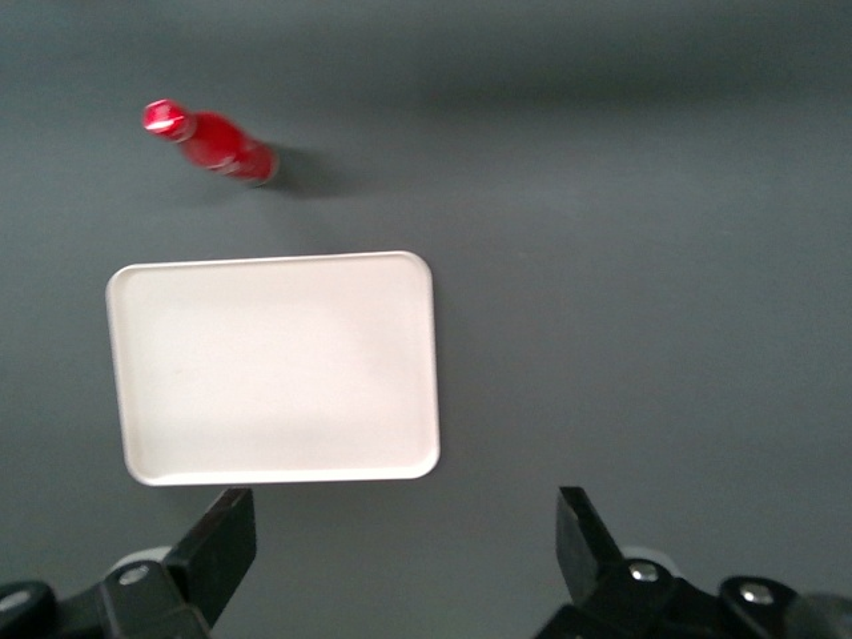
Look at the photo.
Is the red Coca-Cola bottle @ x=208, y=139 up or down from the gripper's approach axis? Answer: Up.
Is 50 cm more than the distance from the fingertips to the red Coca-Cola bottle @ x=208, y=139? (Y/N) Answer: Y.
